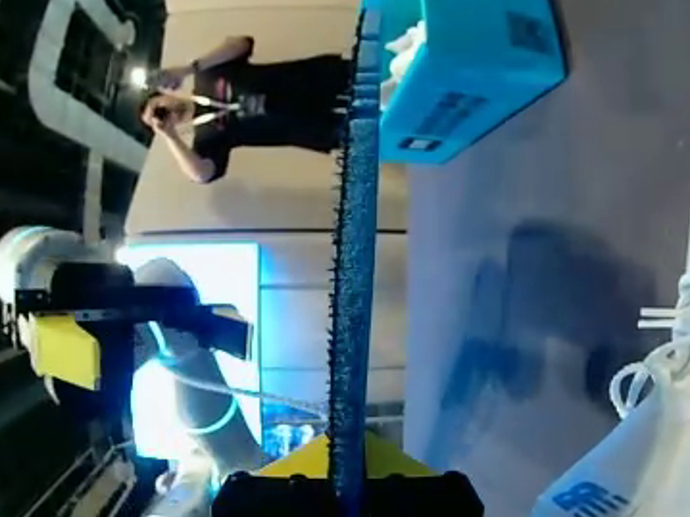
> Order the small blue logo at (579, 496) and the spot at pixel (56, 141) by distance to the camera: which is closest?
The nearer one is the small blue logo at (579, 496).
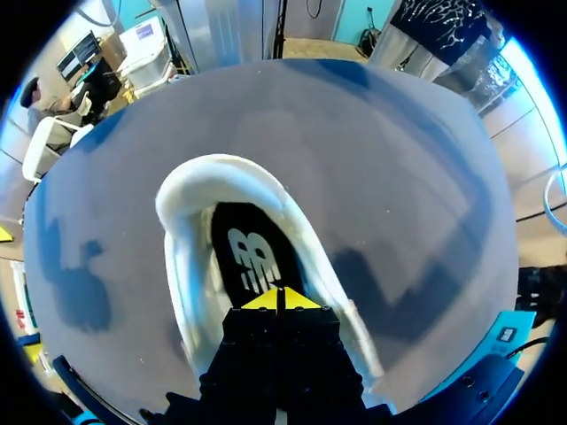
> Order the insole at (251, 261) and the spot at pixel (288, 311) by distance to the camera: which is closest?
The nearer one is the spot at pixel (288, 311).
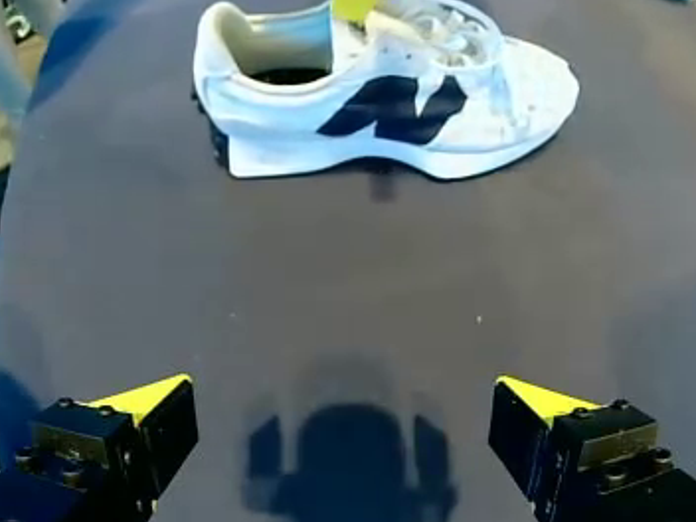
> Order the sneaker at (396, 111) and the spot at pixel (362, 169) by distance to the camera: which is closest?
The nearer one is the sneaker at (396, 111).
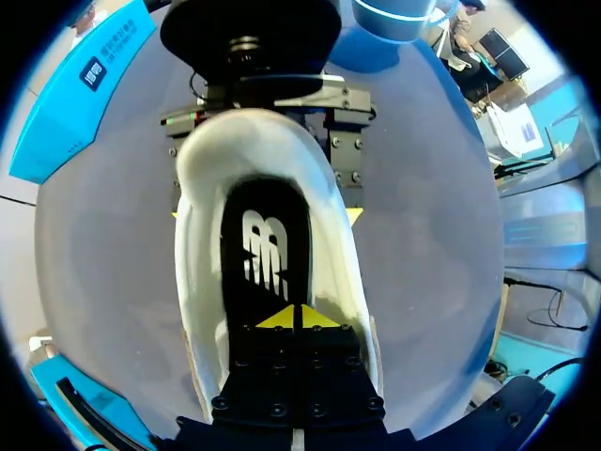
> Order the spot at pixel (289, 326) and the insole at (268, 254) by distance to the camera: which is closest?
The nearer one is the spot at pixel (289, 326).
